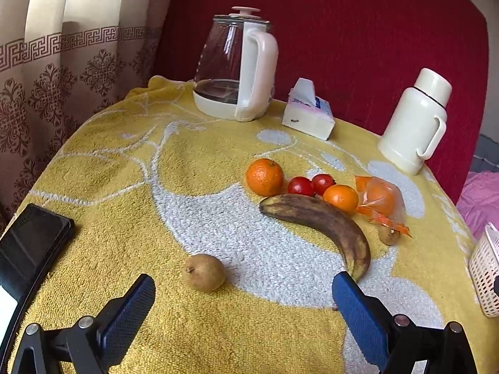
- If a hook dragged the orange plastic bag near x=382, y=205 horizontally until it reached the nearer side edge of the picture, would it move right or left?
- Right.
- If the camera pans steadily, which direction, left or right, makes the orange plastic bag near x=382, y=205 drop out of view soonest?
- Left.
